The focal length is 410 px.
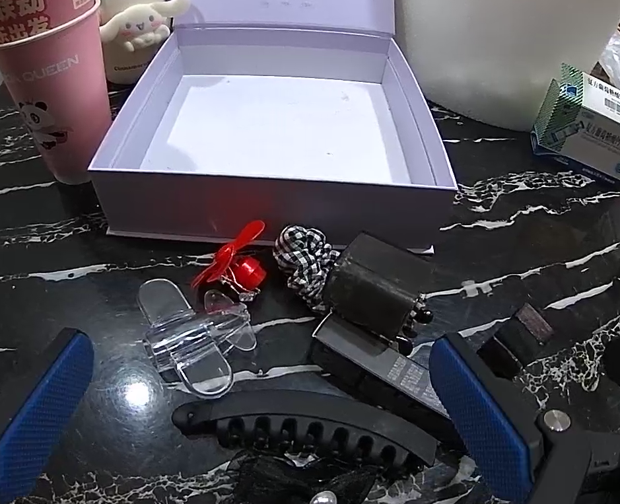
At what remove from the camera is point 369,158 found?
0.322 m

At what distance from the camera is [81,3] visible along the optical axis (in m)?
0.183

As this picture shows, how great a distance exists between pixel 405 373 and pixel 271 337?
0.252 feet

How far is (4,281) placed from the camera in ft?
0.717

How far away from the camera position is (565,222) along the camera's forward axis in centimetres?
30.3

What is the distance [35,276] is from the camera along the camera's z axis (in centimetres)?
22.5

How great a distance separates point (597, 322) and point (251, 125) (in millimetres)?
326

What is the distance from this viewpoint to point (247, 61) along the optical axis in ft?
1.227

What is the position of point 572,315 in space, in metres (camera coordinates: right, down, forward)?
(0.191, 0.049, 0.246)

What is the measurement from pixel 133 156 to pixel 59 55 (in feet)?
0.329

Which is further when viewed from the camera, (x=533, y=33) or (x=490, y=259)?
(x=533, y=33)

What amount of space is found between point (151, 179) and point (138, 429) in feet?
0.455

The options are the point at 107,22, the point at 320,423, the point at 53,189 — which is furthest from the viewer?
the point at 107,22

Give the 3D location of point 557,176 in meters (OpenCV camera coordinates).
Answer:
(0.248, -0.067, 0.342)

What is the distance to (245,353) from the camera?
0.707 feet

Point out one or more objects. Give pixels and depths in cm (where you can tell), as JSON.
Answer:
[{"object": "marble table", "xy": [8, 271], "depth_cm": 22.4}, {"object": "clear hair clip", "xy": [197, 340]}, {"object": "red propeller clip", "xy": [236, 261], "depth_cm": 22.9}, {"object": "lavender box", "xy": [278, 129], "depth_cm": 33.4}]

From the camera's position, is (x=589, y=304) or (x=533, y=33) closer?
(x=589, y=304)

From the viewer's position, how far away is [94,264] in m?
0.238
